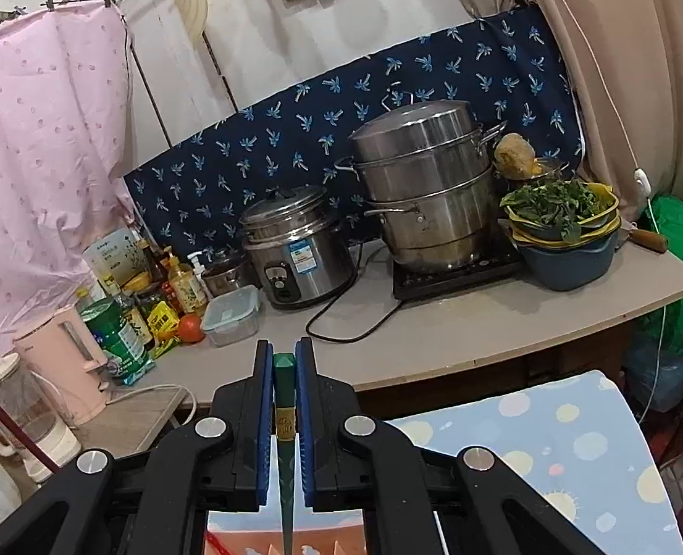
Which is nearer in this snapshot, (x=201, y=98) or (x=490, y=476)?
(x=490, y=476)

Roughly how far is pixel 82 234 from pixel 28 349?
53.2cm

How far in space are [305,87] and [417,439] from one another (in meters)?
0.908

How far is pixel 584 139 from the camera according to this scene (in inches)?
32.14

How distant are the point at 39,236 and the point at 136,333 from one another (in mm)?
400

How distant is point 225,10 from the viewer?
97.6 centimetres

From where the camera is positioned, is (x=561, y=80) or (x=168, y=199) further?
(x=168, y=199)

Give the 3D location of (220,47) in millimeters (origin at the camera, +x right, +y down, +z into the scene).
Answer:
(-371, -750, 1036)

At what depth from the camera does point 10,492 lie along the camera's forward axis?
0.370 meters

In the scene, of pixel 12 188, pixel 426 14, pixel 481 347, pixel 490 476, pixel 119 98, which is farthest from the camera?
pixel 119 98

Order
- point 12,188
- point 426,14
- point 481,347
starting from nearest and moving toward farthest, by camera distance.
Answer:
1. point 481,347
2. point 12,188
3. point 426,14

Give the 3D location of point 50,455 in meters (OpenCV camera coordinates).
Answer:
(-0.545, 0.363, 0.524)

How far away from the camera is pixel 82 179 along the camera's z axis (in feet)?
3.122

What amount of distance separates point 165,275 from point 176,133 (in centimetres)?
50.4

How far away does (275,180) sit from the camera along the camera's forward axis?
1.106 metres

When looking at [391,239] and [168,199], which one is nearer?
[391,239]

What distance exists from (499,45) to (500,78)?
0.091m

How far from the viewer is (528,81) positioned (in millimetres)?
818

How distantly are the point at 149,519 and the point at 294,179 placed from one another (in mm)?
1106

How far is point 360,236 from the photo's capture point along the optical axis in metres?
1.165

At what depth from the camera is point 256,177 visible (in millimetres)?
1109

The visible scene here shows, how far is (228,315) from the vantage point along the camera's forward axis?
0.889 meters

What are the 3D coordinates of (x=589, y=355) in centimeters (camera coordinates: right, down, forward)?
(52.7, 16.6, 67.0)
